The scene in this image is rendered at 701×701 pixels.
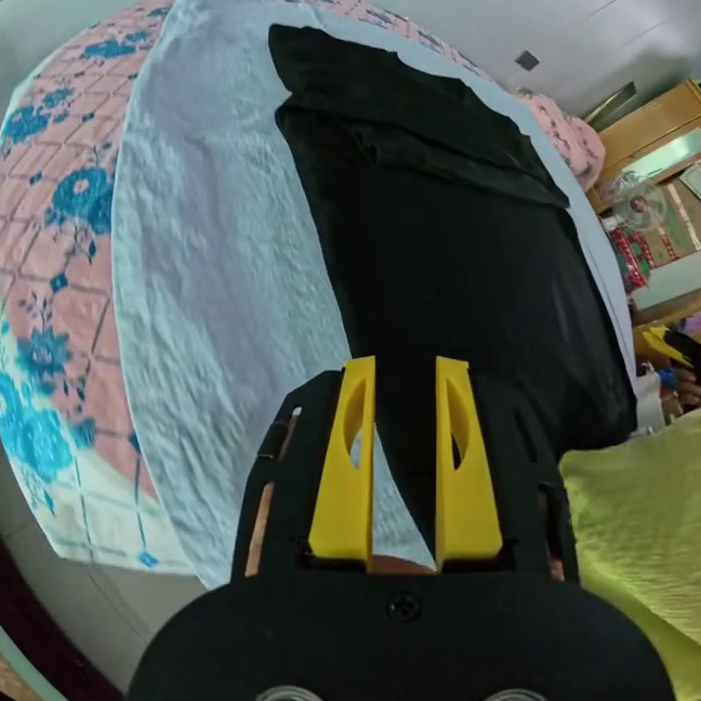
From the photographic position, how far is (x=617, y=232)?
1998 mm

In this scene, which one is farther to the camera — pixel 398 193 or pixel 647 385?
pixel 647 385

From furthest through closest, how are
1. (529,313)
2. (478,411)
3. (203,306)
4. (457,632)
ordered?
(529,313)
(203,306)
(478,411)
(457,632)

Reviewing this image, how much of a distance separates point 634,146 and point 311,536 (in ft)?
11.546

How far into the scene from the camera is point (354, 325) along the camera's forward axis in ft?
0.821

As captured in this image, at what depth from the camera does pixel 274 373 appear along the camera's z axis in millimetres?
208

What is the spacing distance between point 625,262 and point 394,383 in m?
3.359

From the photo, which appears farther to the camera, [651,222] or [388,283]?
[651,222]

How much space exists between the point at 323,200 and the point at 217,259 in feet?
0.365

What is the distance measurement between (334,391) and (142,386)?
0.135m

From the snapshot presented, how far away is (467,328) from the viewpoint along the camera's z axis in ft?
1.002

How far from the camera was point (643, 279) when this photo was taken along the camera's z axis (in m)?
2.103

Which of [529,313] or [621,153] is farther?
[621,153]

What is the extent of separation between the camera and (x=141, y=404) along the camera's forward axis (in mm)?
159

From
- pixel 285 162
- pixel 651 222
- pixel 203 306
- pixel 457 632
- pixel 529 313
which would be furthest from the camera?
pixel 651 222

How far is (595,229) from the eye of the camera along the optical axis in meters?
0.711

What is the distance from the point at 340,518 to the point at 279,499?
0.054ft

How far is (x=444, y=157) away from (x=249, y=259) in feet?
1.023

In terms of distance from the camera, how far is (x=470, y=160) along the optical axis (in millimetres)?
397

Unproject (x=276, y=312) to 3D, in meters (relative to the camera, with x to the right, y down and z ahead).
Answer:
(-0.055, -0.028, 0.224)

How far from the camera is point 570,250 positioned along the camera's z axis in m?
0.508

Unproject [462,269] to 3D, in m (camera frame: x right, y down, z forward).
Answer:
(0.125, -0.094, 0.327)

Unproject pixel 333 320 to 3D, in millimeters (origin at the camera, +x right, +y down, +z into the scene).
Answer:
(-14, -24, 244)
